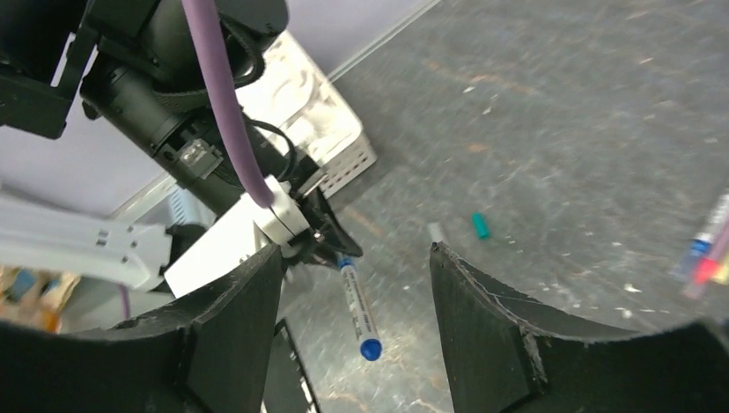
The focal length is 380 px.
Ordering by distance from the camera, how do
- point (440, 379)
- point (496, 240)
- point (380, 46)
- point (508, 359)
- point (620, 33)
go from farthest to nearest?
point (380, 46), point (620, 33), point (496, 240), point (440, 379), point (508, 359)

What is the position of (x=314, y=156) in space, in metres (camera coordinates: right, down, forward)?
(-0.063, -0.063, 0.480)

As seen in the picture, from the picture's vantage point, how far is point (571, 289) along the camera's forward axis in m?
0.390

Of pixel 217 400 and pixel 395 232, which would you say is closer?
pixel 217 400

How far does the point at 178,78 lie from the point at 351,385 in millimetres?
375

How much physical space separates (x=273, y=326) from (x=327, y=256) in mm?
153

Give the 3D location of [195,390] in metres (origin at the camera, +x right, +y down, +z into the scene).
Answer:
(-0.031, 0.034, 0.069)

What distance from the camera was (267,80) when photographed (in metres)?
0.547

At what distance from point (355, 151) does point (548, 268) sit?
0.875ft

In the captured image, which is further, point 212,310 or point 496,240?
point 496,240

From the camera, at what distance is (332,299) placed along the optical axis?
487 mm

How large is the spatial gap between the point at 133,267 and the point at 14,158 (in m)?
0.387

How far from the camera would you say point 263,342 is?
0.118 m

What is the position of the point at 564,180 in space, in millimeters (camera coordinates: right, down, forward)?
(229, -29, 435)

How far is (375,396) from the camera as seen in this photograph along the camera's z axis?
16.59 inches

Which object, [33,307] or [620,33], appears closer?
[620,33]

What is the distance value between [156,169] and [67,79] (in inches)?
23.62

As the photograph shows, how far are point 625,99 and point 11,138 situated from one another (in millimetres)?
840

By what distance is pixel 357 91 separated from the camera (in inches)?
24.28

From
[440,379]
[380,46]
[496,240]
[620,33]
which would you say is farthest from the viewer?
[380,46]

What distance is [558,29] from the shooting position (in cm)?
51.8

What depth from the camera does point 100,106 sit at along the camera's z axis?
0.199 metres

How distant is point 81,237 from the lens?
36.4cm
